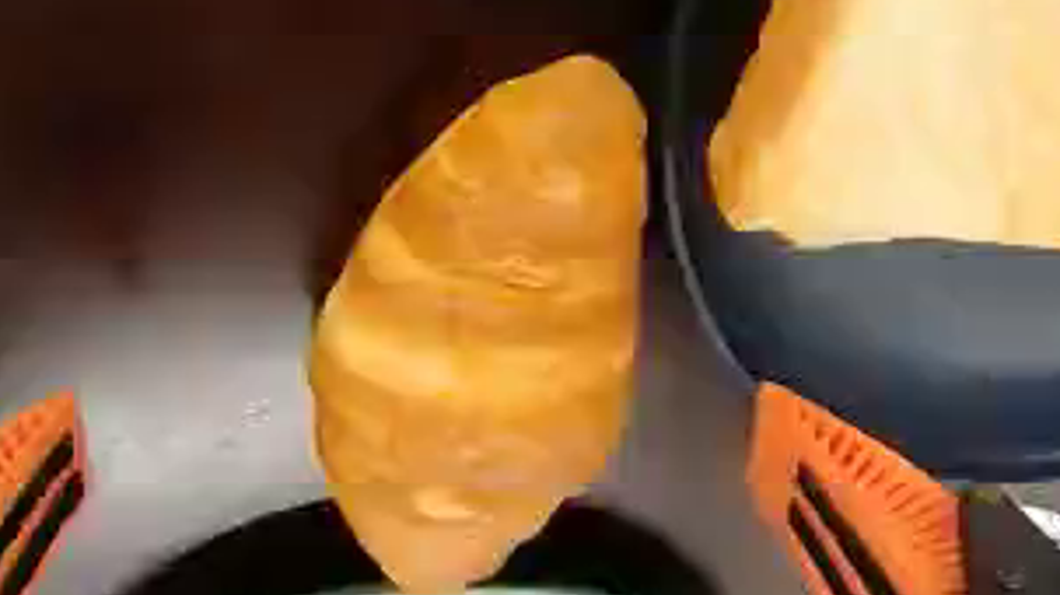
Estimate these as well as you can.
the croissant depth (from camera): 16 centimeters
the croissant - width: 6 centimeters
